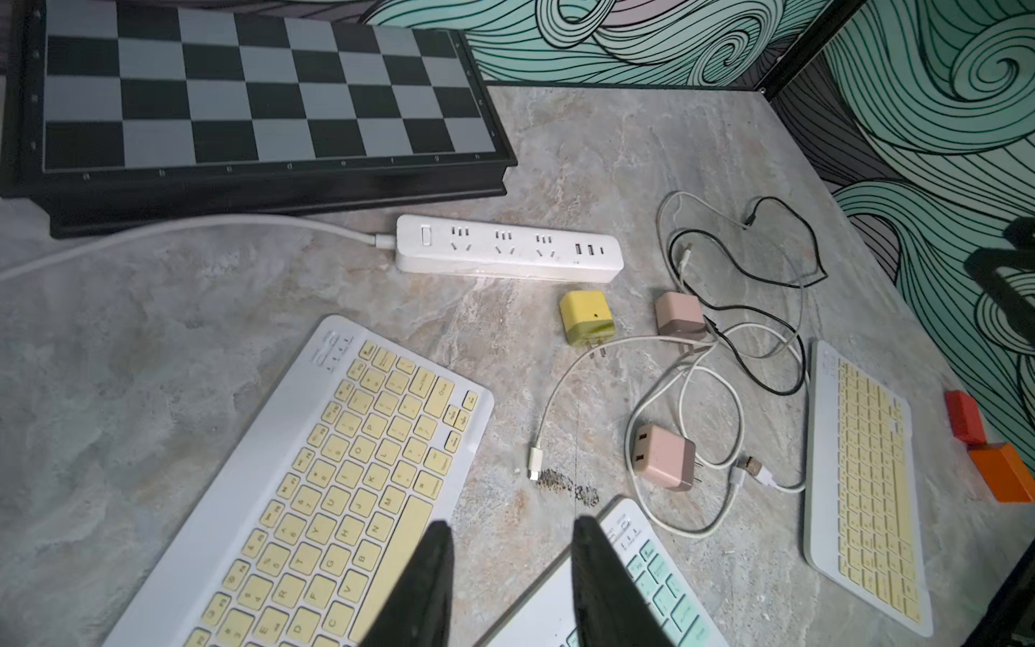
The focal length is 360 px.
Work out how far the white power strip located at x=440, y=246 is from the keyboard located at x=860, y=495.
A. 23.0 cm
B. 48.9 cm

B

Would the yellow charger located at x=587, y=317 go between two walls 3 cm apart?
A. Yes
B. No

B

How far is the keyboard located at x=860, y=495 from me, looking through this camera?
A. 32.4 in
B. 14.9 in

B

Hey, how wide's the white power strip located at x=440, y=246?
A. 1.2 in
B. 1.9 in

B

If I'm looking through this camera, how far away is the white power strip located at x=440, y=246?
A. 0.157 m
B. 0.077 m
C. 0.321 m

C

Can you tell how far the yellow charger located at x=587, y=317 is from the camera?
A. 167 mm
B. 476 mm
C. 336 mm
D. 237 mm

C

